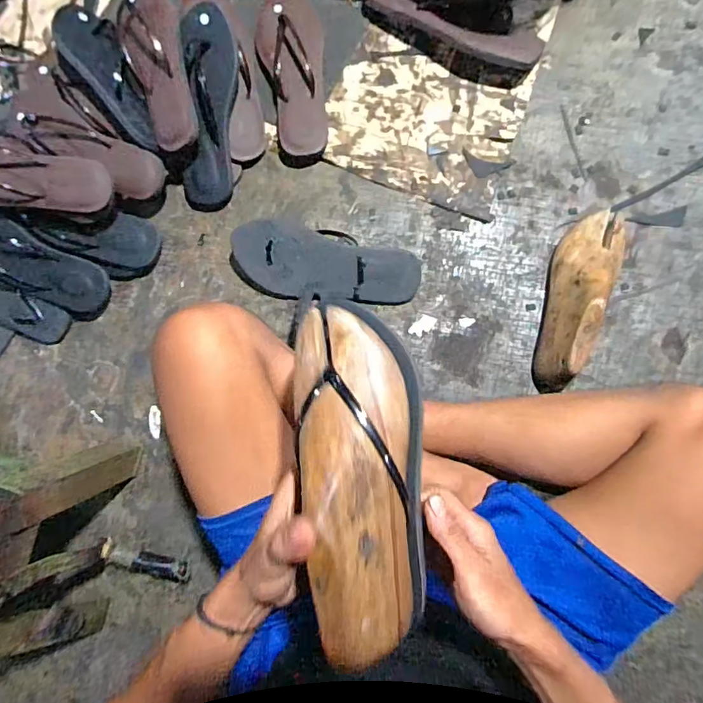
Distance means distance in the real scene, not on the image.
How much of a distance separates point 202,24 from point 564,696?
2.731ft

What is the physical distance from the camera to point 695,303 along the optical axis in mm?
648

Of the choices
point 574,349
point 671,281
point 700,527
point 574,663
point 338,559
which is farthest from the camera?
point 671,281

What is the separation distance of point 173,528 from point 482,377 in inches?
19.16

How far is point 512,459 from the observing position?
0.523 meters

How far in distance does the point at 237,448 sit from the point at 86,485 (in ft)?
0.932

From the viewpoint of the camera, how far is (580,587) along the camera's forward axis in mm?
461

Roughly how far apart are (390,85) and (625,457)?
0.584 metres

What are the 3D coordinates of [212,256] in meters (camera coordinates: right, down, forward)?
(-0.208, -0.142, 0.733)

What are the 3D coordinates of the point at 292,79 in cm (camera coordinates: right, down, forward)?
(-8.4, -38.4, 69.3)

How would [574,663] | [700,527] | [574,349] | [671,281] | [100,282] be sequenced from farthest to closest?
[100,282], [671,281], [574,349], [700,527], [574,663]

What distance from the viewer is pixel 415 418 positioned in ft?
1.202

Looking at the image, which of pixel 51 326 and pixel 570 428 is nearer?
pixel 570 428

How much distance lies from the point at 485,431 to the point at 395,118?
463 millimetres

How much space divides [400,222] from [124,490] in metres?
0.563

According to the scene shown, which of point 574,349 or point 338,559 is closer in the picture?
point 338,559

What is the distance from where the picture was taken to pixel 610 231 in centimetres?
65.4

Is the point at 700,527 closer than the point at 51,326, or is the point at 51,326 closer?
the point at 700,527

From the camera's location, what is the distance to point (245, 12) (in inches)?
28.81

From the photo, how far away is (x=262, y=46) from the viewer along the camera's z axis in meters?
0.711

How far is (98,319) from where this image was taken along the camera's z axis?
29.02 inches

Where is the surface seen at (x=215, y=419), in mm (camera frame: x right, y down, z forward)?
(-126, 63, 453)

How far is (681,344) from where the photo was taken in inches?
25.43
